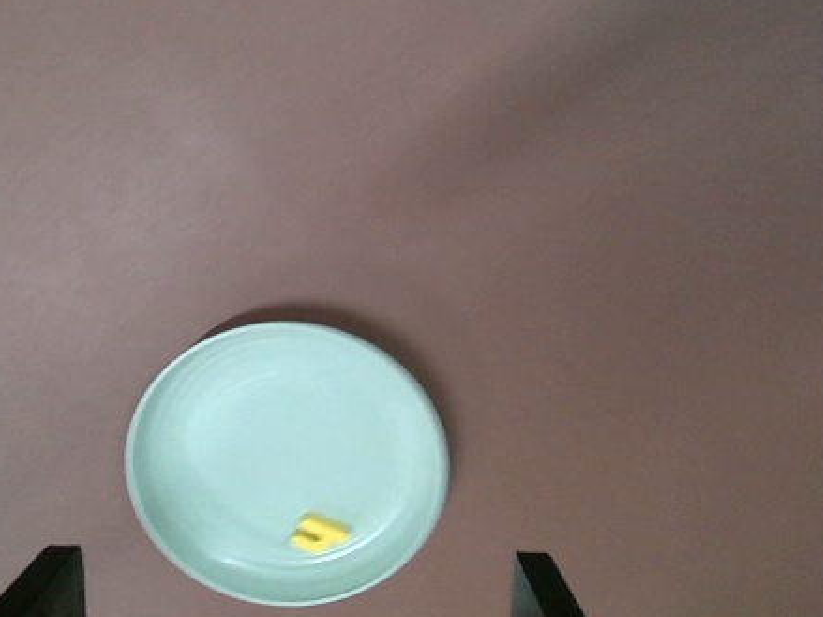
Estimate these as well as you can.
Not the length, the width: how wide is the plate? -> 20.0 cm.
